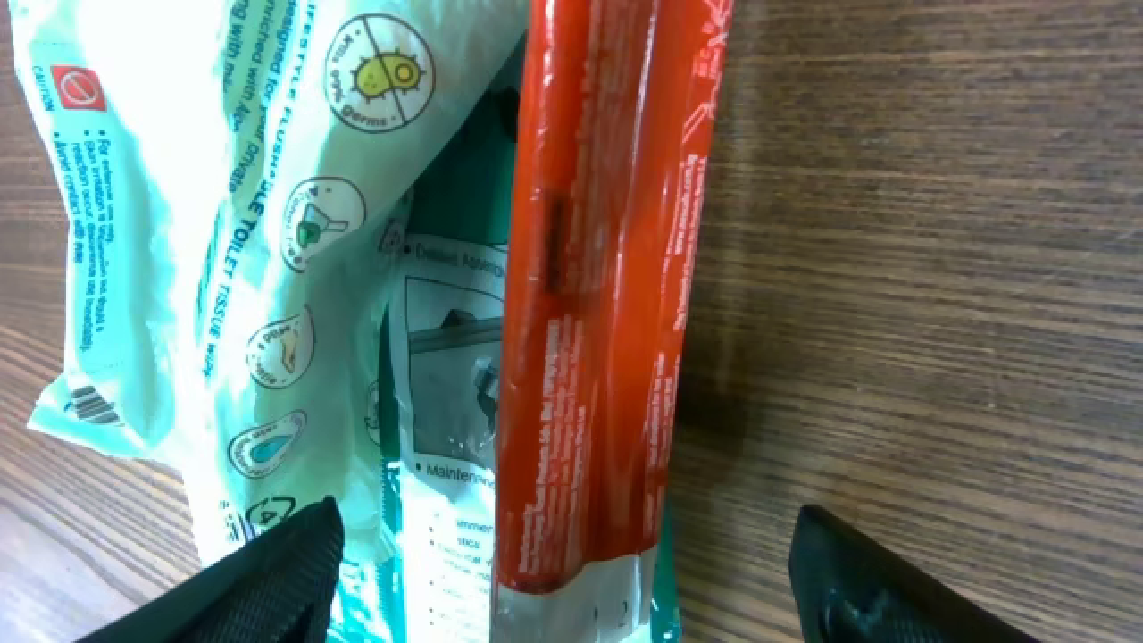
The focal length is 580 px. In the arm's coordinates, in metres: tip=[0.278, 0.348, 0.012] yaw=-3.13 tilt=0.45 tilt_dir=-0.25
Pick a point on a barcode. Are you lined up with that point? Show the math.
Barcode: pixel (93, 408)
Spot straight below the gripper: (564, 532)
Offset right in the image ≈ -0.076 m
Offset up in the image ≈ 0.018 m
Image right, in the arm's axes = (cos(yaw), sin(yaw)) = (cos(-3.13), sin(-3.13)) = (-1.000, -0.012)
Image up, in the arm's axes = (-sin(yaw), cos(yaw)) = (0.012, -1.000)
Move = offset right · image right + offset up · image up = -0.076 · (-1.000, -0.012) + 0.018 · (0.012, -1.000) = (0.076, -0.017) m
Target = tip + move = (0.278, 0.348) + (0.076, -0.017) = (0.354, 0.331) m
Distance to move = √(0.076² + (-0.017)²) = 0.078 m
Lined up (within 0.02 m)? 0.078 ≥ 0.02, so no
